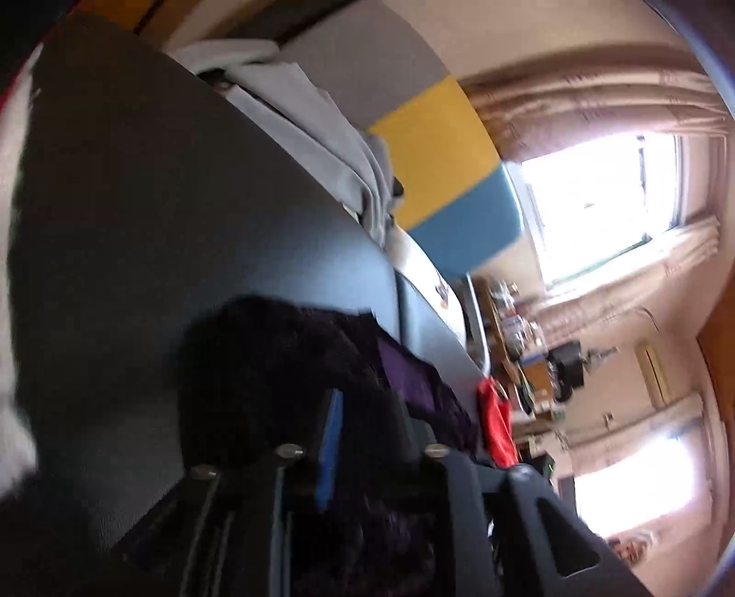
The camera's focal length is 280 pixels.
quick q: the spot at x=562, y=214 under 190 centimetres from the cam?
Yes.

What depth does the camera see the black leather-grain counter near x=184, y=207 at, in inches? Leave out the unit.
6.8

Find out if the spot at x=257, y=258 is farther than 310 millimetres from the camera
No.

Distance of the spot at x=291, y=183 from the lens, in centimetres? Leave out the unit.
30.2

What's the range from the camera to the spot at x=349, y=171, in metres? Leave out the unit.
0.569

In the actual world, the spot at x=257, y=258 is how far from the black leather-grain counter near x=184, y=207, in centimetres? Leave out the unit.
7.7

